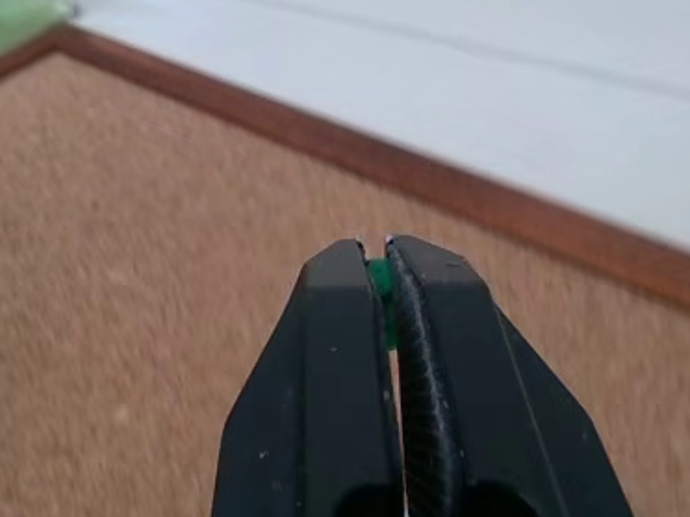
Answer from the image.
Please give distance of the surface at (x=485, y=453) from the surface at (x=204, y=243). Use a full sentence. The distance separating the surface at (x=485, y=453) and the surface at (x=204, y=243) is roughly 15.0 centimeters.
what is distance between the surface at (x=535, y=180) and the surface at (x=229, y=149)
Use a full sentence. Measured in 3D, the distance from the surface at (x=535, y=180) to the surface at (x=229, y=149) is 9.7 centimeters.
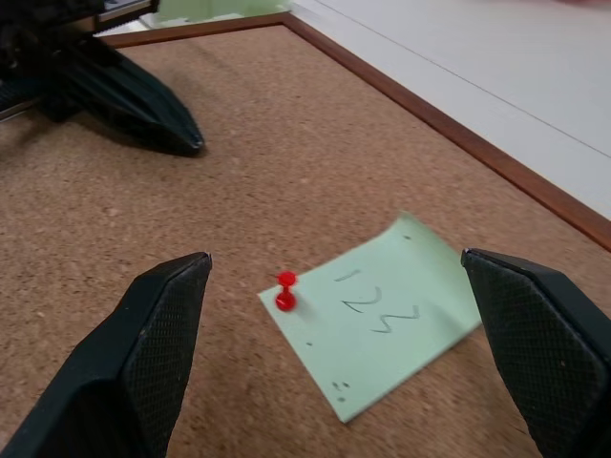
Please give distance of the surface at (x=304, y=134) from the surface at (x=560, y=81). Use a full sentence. The distance separating the surface at (x=304, y=134) and the surface at (x=560, y=81) is roughly 25.1 centimeters.
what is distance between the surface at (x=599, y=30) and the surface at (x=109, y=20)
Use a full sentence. Measured in 3D, the distance from the surface at (x=599, y=30) to the surface at (x=109, y=20) is 49.6 centimeters.
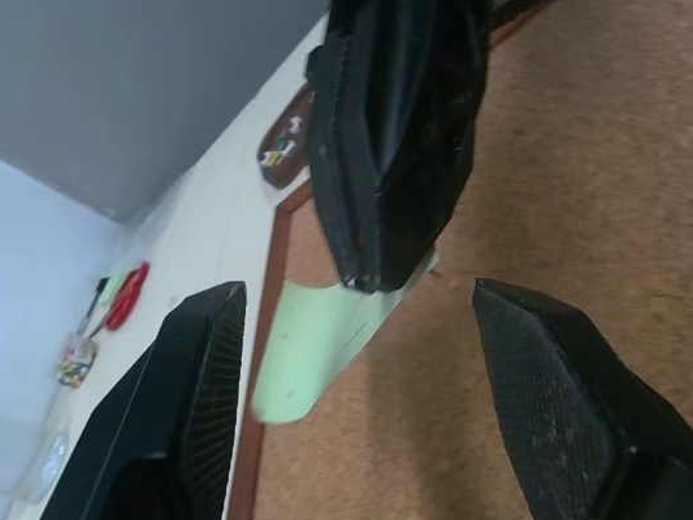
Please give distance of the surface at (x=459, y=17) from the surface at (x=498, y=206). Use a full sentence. The distance separating the surface at (x=459, y=17) and the surface at (x=498, y=206) is roughly 9.9 centimeters.
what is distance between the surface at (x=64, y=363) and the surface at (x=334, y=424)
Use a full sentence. Measured in 3D, the distance from the surface at (x=64, y=363) to the surface at (x=334, y=424) is 53.9 centimeters.
